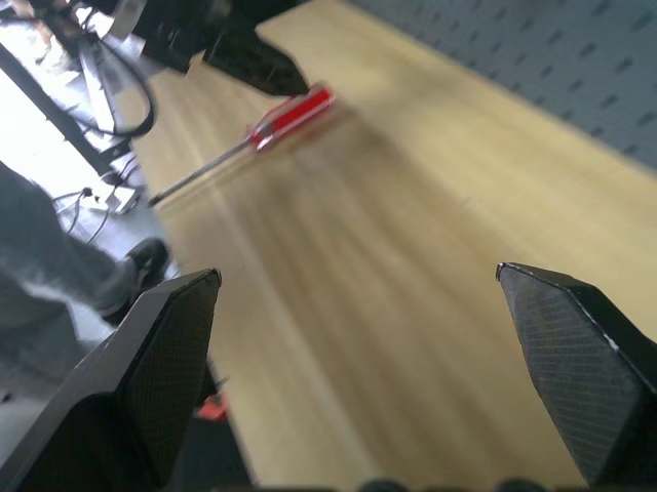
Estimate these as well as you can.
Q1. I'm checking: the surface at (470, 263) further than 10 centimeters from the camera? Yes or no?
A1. Yes.

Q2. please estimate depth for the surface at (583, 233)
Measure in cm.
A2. 22.6 centimeters.

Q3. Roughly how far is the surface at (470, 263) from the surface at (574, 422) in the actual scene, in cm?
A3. 16.3 centimeters.

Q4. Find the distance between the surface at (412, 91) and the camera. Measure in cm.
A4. 33.1 centimeters.

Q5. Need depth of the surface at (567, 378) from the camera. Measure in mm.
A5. 76 millimeters.

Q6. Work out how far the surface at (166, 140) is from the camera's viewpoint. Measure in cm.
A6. 36.4 centimeters.

